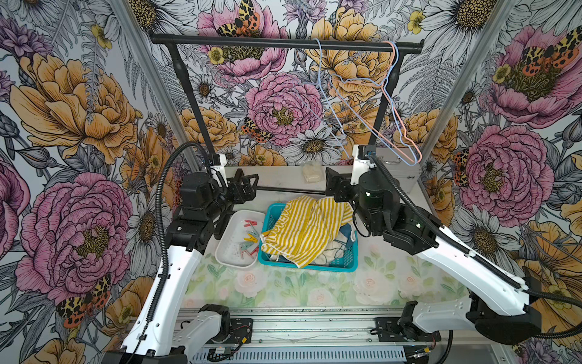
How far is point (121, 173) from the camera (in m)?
0.735
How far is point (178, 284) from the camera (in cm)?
42.7
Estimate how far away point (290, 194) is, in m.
1.118
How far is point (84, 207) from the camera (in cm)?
60.8
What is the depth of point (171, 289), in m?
0.419
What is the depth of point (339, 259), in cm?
90.7
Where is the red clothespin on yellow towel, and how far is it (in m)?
(254, 253), 0.919 m
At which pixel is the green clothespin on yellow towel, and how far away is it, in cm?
(243, 246), 92.7 cm
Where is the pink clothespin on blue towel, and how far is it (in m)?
(245, 251), 0.921 m
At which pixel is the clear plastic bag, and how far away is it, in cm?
(312, 170), 123.0 cm
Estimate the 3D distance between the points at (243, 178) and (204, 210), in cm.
14.1
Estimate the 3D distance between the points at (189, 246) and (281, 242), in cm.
40.3
